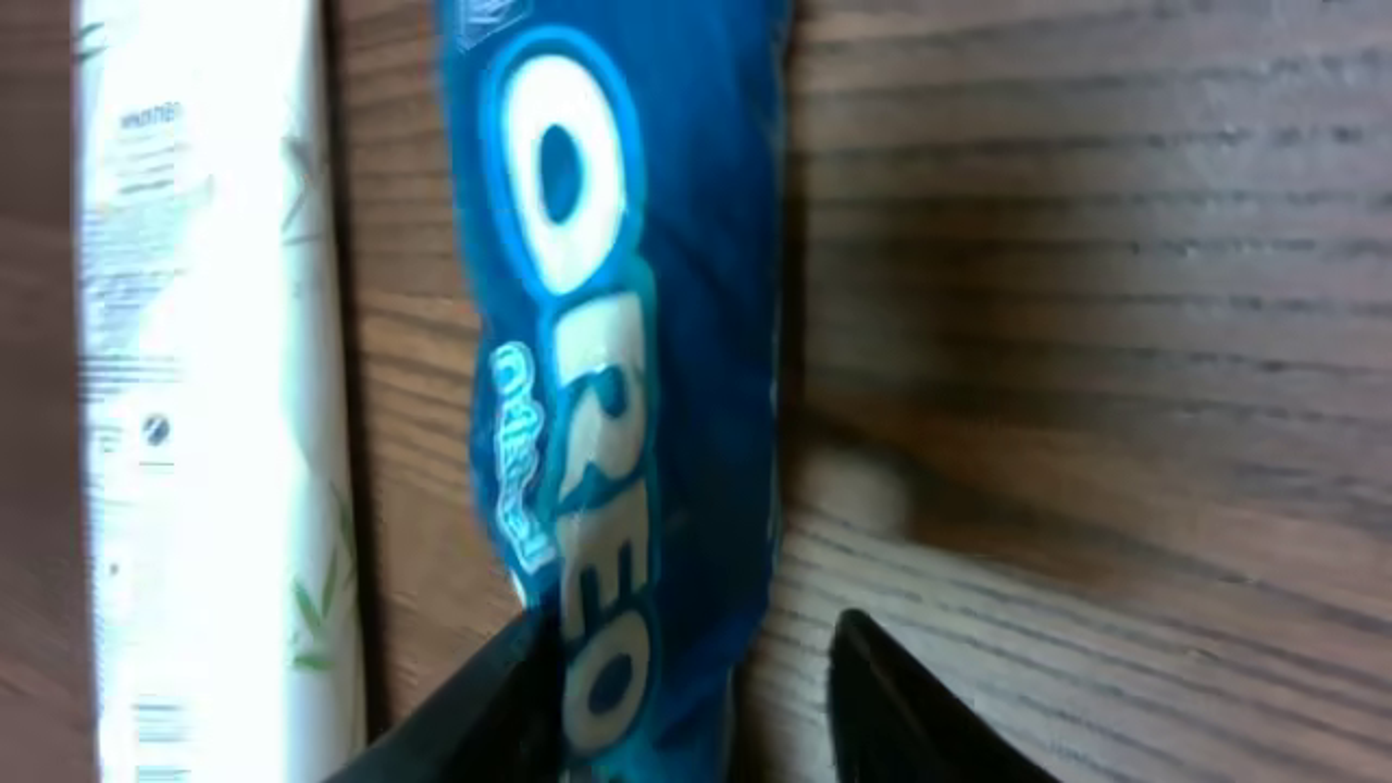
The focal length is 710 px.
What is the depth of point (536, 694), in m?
0.084
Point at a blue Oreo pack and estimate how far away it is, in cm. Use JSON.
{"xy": [616, 94], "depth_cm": 8.4}
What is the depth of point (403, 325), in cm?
14.8
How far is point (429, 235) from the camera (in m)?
0.141
